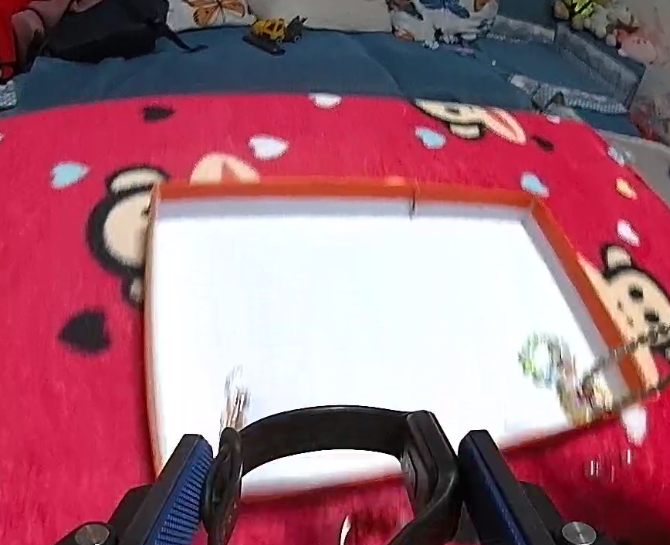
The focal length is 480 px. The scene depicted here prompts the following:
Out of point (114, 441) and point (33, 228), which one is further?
point (33, 228)

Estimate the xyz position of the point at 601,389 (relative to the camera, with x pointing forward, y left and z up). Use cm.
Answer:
(28.7, -18.7, -7.8)

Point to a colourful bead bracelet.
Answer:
(547,354)

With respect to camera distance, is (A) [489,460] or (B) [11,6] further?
(B) [11,6]

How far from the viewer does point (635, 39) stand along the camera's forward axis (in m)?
1.676

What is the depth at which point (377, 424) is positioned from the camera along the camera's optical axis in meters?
0.133

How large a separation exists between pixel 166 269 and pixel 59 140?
0.194 meters

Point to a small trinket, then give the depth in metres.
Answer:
(235, 396), 0.233 metres

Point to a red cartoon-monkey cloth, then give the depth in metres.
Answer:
(10, 364), 0.216 metres

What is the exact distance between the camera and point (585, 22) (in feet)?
5.988

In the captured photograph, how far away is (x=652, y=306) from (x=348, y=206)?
11.33 inches

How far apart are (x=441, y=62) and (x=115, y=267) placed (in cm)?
153.3

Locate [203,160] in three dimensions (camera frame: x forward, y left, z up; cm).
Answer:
(35.9, 10.3, 8.9)

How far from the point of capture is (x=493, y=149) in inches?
18.40

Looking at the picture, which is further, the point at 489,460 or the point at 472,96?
the point at 472,96

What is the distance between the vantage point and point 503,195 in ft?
1.192

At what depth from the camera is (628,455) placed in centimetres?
25.8

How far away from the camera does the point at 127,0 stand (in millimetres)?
1113

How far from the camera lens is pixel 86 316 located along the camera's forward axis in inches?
9.73

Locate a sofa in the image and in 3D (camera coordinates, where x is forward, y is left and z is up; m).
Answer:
[334,63], at (1.323, 0.001, 0.625)

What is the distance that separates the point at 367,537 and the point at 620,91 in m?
2.156
